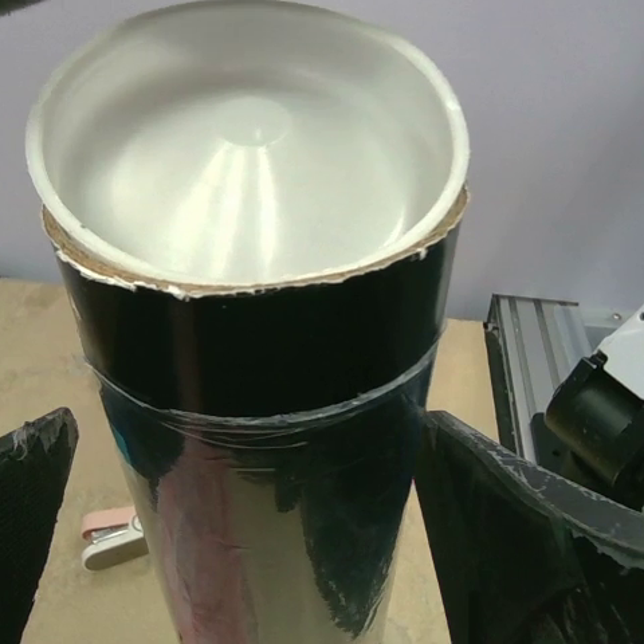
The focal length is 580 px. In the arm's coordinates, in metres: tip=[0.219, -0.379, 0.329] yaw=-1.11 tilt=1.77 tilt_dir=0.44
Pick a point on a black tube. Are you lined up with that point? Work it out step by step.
Black tube: at (258, 389)
Going straight down, the gripper lands at: (254, 424)
Error right in the image ≈ 0.007 m
Error up in the image ≈ -0.045 m, ignoring height (the point only appears above the landing spot because of the viewpoint)
Image right, in the arm's axes = (cos(yaw), sin(yaw)) = (cos(-1.11), sin(-1.11)) = (0.445, -0.896)
Image up, in the arm's axes = (-sin(yaw), cos(yaw)) = (0.896, 0.445)
Move = error right × image right + error up × image up = 0.007 × (0.445, -0.896) + (-0.045) × (0.896, 0.445) = (-0.037, -0.026) m
Target = tip + move = (0.219, -0.379) + (-0.037, -0.026) = (0.182, -0.405) m
Length of the move = √((-0.037)² + (-0.026)²) = 0.045 m
Lined up (within 0.02 m)? 0.045 ≥ 0.02, so no
